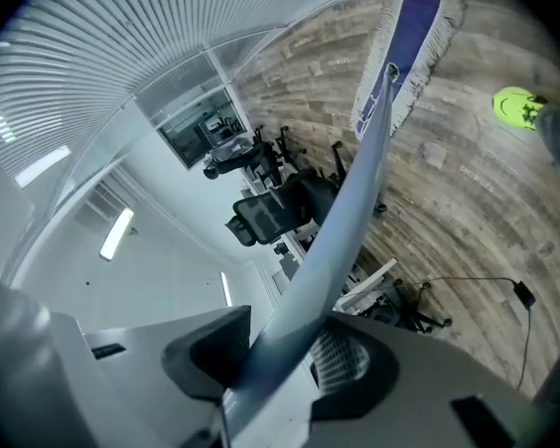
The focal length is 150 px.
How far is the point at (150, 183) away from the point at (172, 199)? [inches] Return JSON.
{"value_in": 27.2}

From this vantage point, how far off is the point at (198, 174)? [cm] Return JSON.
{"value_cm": 345.1}

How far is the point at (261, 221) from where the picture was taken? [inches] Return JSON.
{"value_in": 54.2}

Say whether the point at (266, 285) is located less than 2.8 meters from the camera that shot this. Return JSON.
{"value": false}

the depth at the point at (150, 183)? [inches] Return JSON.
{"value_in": 116.0}

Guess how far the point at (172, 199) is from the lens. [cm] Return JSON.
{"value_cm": 344.1}

